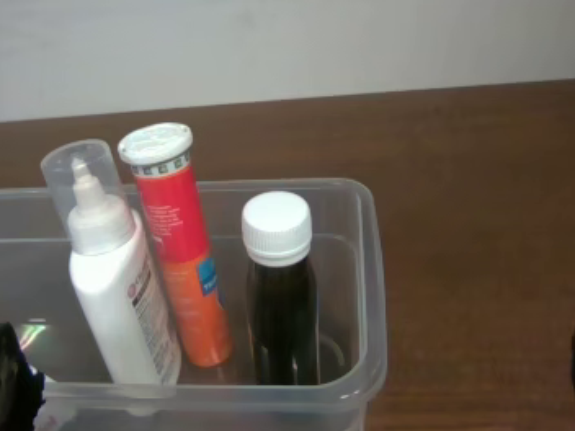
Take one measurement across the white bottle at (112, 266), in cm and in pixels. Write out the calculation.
Actual span ≈ 3.5 cm
Edges: (73, 279), (149, 255)
Apparent span = sqrt((149 - 73)^2 + (279 - 255)^2) = 80 px
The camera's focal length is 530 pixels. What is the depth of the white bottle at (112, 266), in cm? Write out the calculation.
Depth = focal length * actual span / apparent span = 530 * 3.5 / 80 = 23.2 cm
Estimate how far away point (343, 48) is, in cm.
59.7
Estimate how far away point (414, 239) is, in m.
0.380
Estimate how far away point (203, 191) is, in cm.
28.3
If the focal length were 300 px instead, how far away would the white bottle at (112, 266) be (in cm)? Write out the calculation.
Depth = focal length * actual span / apparent span = 300 * 3.5 / 80 = 13.1 cm
